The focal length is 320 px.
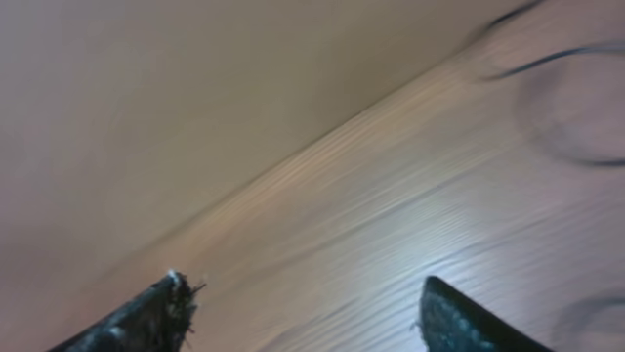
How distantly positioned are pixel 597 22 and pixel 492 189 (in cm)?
25.6

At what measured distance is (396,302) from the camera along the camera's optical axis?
39.3cm

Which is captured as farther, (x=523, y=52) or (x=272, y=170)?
(x=272, y=170)

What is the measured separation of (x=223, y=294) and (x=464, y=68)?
0.51 metres

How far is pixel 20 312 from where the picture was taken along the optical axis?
67.1cm

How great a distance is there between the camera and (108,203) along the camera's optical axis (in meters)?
0.50

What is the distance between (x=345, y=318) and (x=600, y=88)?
1.380 ft

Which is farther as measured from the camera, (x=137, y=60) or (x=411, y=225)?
(x=411, y=225)

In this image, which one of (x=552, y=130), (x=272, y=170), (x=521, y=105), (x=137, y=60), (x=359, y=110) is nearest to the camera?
(x=137, y=60)

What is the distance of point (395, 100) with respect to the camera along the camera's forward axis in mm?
499

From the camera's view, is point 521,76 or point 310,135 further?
point 310,135

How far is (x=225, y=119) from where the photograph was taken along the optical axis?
0.44 m

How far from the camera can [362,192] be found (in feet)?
1.54

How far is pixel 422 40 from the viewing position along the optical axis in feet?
1.45

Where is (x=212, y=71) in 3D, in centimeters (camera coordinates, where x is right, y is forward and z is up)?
(-11.5, 37.5, 12.2)

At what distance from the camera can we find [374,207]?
1.479ft

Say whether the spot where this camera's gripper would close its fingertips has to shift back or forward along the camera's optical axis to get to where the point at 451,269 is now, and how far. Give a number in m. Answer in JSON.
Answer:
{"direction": "forward", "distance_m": 0.284}

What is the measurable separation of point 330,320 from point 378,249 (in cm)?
11.4

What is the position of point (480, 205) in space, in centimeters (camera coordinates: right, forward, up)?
(21.2, 39.0, -3.9)

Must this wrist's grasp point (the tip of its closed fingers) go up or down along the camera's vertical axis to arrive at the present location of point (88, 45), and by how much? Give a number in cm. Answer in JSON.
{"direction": "up", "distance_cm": 16.1}

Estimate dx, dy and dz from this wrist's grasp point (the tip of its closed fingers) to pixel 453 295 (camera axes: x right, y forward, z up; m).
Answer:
(0.036, -0.016, 0.005)

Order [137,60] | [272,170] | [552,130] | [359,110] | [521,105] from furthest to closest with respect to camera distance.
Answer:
1. [272,170]
2. [359,110]
3. [521,105]
4. [552,130]
5. [137,60]

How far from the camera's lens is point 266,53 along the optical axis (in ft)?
1.24

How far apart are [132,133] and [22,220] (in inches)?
9.36

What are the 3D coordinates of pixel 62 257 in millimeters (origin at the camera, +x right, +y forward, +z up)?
(-448, 568, -151)

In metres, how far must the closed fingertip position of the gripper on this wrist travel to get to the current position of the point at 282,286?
0.40

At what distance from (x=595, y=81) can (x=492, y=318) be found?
0.46 meters
